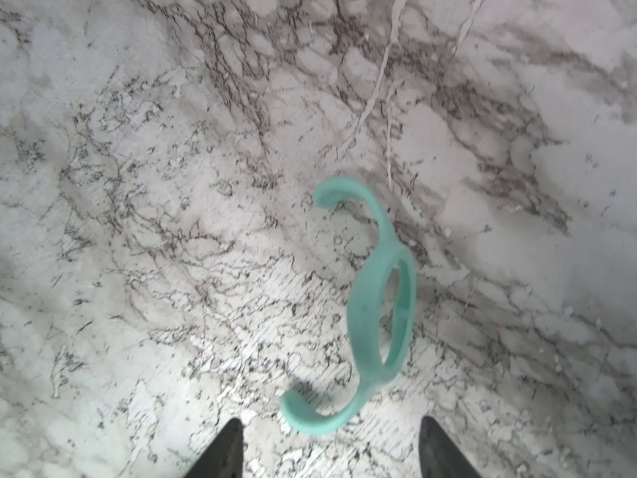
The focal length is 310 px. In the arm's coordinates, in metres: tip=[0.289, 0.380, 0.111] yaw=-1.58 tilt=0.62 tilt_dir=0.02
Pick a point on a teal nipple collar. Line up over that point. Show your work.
Teal nipple collar: at (308, 419)
Where the gripper would land: (336, 378)
Gap right in the picture ≈ -0.016 m
Gap up in the picture ≈ -0.018 m
Picture right, in the arm's axes = (cos(yaw), sin(yaw)) = (cos(-1.58), sin(-1.58)) = (-0.009, -1.000)
Picture up, in the arm's axes = (-sin(yaw), cos(yaw)) = (1.000, -0.009)
Move = gap right × picture right + gap up × picture up = -0.016 × (-0.009, -1.000) + (-0.018) × (1.000, -0.009) = (-0.018, 0.016) m
Goal = tip + move = (0.289, 0.380) + (-0.018, 0.016) = (0.271, 0.396) m
Length of the move = √((-0.018)² + 0.016²) = 0.024 m
Lined up already (within 0.02 m)? 0.024 ≥ 0.02, so no
